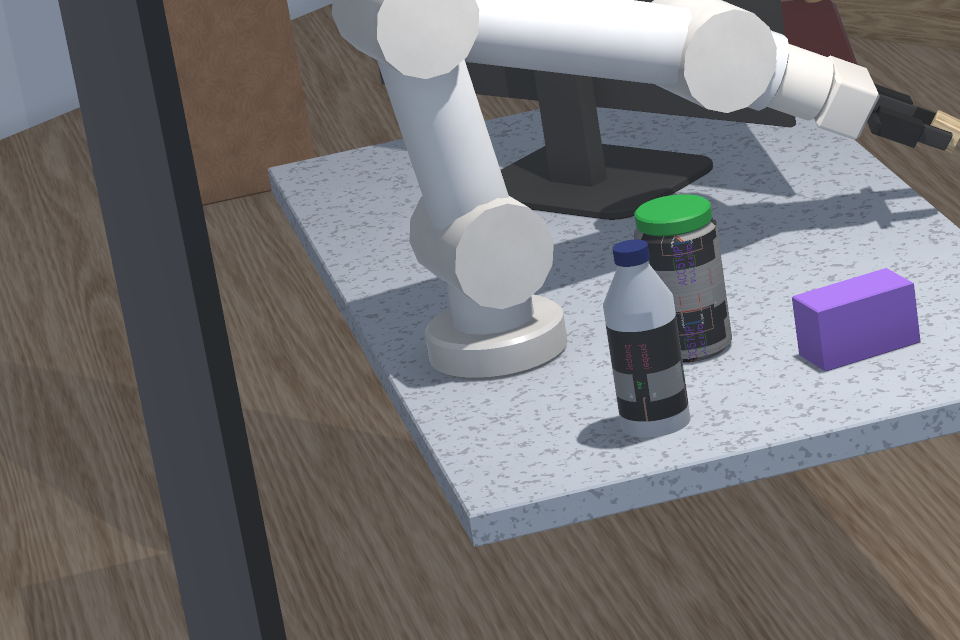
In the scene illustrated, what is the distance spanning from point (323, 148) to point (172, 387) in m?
3.148

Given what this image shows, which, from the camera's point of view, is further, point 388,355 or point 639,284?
point 388,355

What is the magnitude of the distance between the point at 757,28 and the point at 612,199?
0.352 metres

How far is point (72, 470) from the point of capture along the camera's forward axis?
5.033 metres

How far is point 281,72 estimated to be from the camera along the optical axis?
6043 millimetres

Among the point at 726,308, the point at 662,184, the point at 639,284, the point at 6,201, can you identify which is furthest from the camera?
the point at 6,201

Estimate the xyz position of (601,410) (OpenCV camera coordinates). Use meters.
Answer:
(0.106, 0.079, 2.945)

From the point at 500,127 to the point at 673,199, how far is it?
0.741 m

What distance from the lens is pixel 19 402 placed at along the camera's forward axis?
5326 mm

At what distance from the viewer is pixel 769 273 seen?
3191 mm

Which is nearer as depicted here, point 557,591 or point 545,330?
point 545,330

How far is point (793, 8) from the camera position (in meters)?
5.077

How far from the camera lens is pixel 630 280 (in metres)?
2.836

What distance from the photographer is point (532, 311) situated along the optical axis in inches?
121.51

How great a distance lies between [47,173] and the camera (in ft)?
21.061

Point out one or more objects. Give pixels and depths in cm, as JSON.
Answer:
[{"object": "block", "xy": [856, 319], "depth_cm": 294.4}]

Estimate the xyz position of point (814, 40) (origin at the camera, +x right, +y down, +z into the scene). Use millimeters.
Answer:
(488, -408, 4912)

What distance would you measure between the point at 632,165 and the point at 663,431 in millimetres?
690
